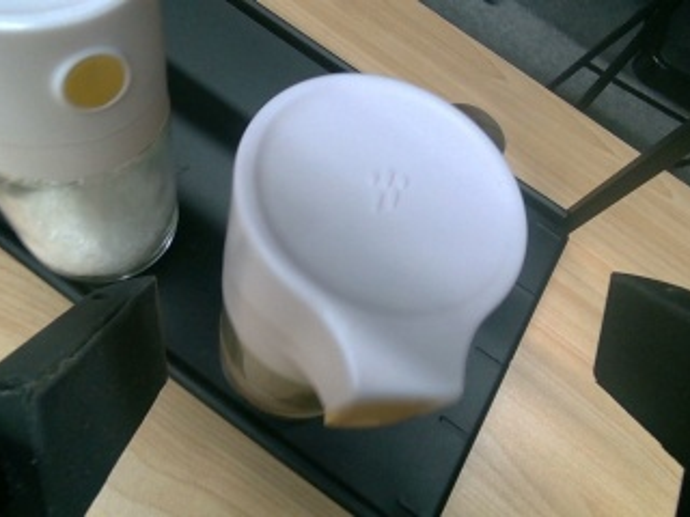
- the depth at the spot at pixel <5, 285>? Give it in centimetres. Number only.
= 23.5
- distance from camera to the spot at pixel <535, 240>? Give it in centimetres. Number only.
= 32.8
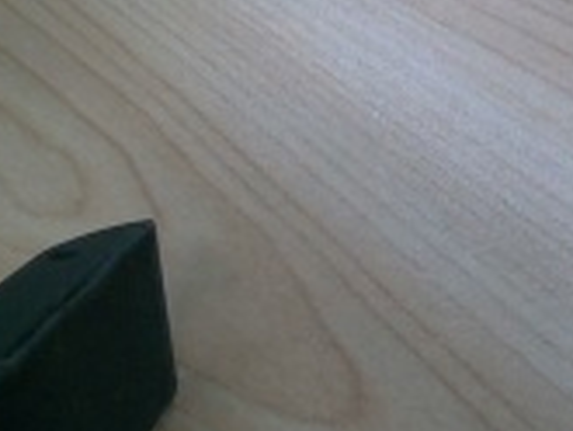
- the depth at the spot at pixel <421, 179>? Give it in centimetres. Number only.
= 11.5
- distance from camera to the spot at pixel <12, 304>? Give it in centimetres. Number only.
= 7.2
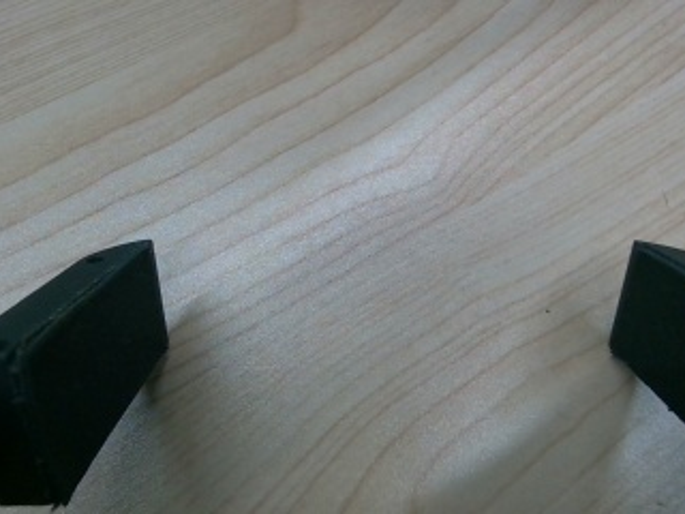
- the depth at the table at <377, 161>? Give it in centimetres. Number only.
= 16.5
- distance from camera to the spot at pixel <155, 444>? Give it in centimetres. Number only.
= 13.0
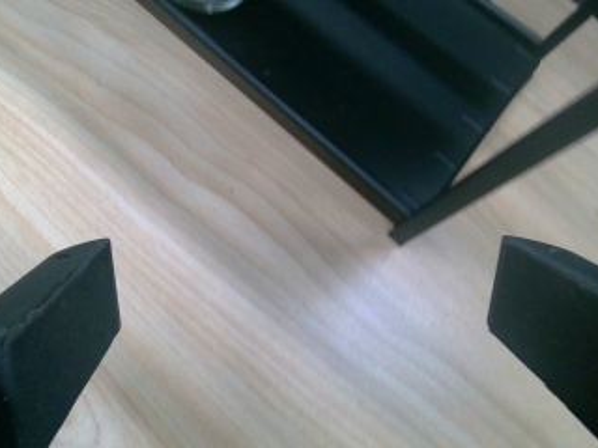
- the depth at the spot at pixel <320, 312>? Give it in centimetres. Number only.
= 21.5
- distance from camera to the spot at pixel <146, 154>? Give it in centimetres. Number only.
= 21.7
